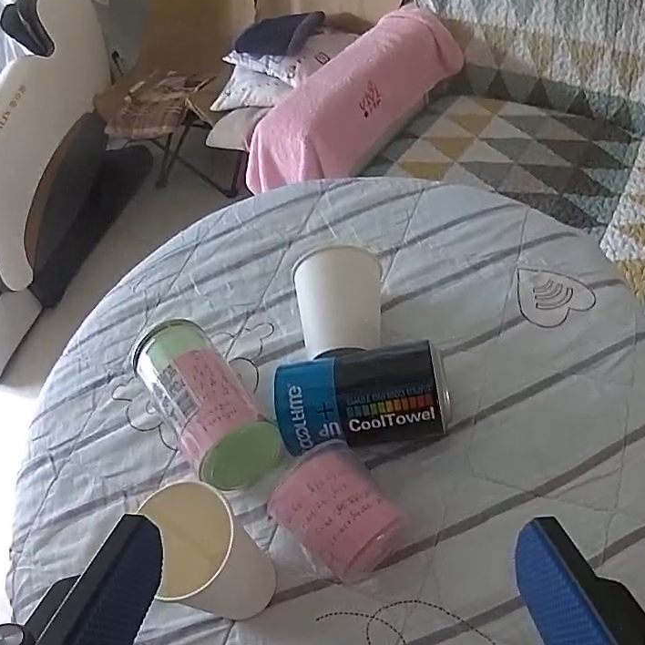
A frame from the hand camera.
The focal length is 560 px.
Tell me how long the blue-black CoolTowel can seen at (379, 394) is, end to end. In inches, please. It comes to about 4 in.
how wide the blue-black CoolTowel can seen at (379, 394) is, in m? About 0.06 m across.
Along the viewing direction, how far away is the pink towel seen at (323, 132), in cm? Around 98 cm.
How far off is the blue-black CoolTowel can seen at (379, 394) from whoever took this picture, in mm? I'd say 352 mm.
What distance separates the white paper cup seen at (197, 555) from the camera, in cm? 32 cm.
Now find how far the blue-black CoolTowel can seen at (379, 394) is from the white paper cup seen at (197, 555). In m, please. About 0.15 m, straight-line.
